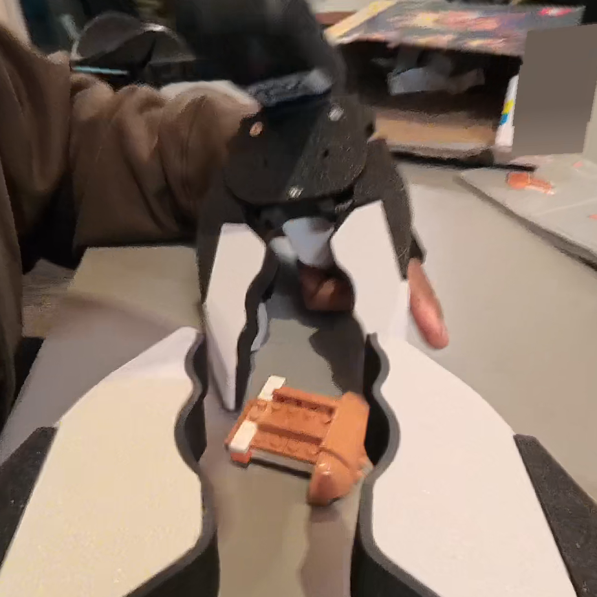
Q: Pixel (15,515) — depth? Measure in millimetres.
A: 71 millimeters
Q: Estimate the real-world distance between pixel (150,234) and pixel (15,515). Measure in millimetres.
A: 342 millimeters
Q: In three-dimensional space, how far apart are pixel (249,17) and pixel (55,386)? Measure in millimetres.
A: 205 millimeters
Q: Please determine whether pixel (569,425) is closer to the camera than pixel (150,234). True or false?
A: True
Q: Depth-wise, which is further back, pixel (249,17) or pixel (265,384)?
A: Pixel (265,384)
